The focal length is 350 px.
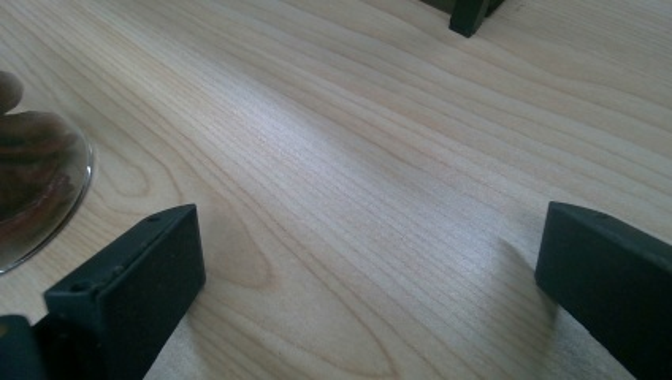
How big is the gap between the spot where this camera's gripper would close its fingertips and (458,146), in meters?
0.039

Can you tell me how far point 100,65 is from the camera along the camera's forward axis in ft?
0.439

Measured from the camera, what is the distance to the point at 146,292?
0.061 meters

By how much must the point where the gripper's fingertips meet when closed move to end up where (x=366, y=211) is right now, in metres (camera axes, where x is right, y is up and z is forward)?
(0.001, 0.000, -0.007)

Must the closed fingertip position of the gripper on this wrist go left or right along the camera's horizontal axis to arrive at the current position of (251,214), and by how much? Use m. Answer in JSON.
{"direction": "left", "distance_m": 0.034}

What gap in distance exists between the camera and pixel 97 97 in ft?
0.415

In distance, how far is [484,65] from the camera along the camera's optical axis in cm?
13.3

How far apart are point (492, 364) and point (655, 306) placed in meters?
0.041

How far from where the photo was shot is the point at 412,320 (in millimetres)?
91

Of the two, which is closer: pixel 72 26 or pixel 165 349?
pixel 165 349

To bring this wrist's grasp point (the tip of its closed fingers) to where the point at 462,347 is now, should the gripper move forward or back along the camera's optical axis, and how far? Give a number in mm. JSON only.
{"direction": "back", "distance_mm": 25}

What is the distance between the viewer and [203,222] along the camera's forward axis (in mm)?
104

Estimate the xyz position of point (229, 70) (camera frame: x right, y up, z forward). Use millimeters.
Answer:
(-41, 46, 132)

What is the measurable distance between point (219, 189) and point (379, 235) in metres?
0.052

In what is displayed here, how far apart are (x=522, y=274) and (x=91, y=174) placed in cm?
13.6

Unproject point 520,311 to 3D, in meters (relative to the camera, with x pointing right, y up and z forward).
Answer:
(0.050, -0.033, 0.092)

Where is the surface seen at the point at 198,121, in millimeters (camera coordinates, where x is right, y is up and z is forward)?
(-48, 24, 121)

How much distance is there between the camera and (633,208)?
10.5 cm

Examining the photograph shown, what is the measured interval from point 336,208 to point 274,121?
0.131ft

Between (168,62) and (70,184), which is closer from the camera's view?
(70,184)

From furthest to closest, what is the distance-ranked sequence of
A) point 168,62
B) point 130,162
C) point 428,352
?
point 168,62, point 130,162, point 428,352

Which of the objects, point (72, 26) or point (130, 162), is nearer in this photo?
point (130, 162)

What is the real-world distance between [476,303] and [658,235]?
60 mm

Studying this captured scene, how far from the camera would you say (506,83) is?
0.422 feet

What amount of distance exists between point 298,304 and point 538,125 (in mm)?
100

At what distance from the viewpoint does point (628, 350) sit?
6.3 centimetres

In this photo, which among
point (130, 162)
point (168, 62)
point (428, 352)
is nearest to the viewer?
point (428, 352)
